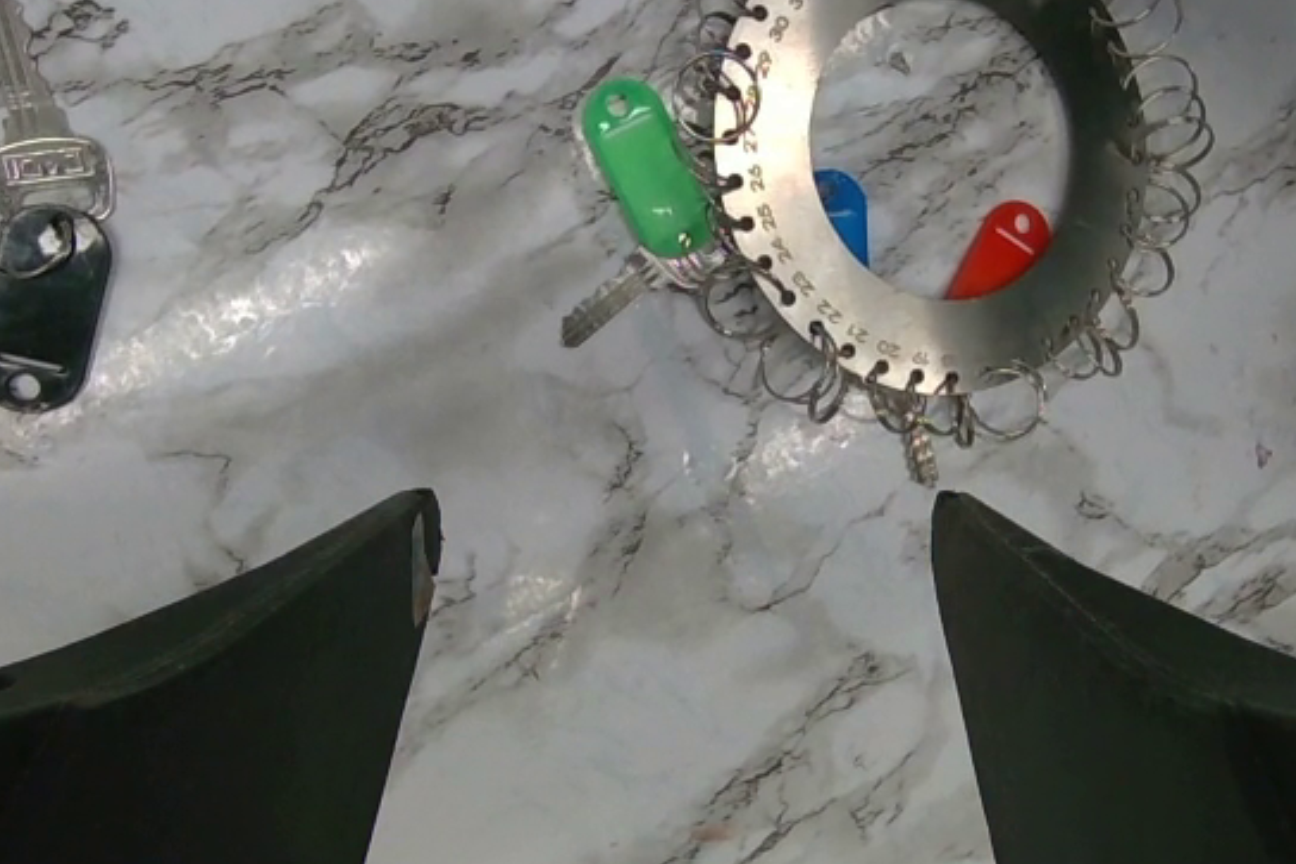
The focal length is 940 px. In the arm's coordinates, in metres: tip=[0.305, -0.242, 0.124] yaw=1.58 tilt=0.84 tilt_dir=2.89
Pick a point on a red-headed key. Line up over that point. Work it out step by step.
Red-headed key: pixel (1013, 236)
Going straight down, the gripper lands at: (585, 440)
Gap right in the picture ≈ 0.128 m
Gap up in the picture ≈ 0.057 m
Picture right, in the arm's axes = (cos(yaw), sin(yaw)) = (cos(1.58), sin(1.58)) = (-0.009, 1.000)
Picture up, in the arm's axes = (-sin(yaw), cos(yaw)) = (-1.000, -0.009)
Move = gap right · picture right + gap up · picture up = 0.128 · (-0.009, 1.000) + 0.057 · (-1.000, -0.009) = (-0.058, 0.127) m
Goal = tip + move = (0.305, -0.242) + (-0.058, 0.127) = (0.247, -0.115) m
Length of the move = √((-0.058)² + 0.127²) = 0.140 m
Lined up already (within 0.02 m)? 0.140 ≥ 0.02, so no
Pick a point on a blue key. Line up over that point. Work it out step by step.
Blue key: pixel (844, 201)
Going straight down, the gripper lands at: (585, 440)
Gap right in the picture ≈ 0.071 m
Gap up in the picture ≈ 0.065 m
Picture right, in the arm's axes = (cos(yaw), sin(yaw)) = (cos(1.58), sin(1.58)) = (-0.009, 1.000)
Picture up, in the arm's axes = (-sin(yaw), cos(yaw)) = (-1.000, -0.009)
Move = gap right · picture right + gap up · picture up = 0.071 · (-0.009, 1.000) + 0.065 · (-1.000, -0.009) = (-0.066, 0.070) m
Goal = tip + move = (0.305, -0.242) + (-0.066, 0.070) = (0.239, -0.172) m
Length of the move = √((-0.066)² + 0.070²) = 0.096 m
Lined up already (within 0.02 m)? 0.096 ≥ 0.02, so no
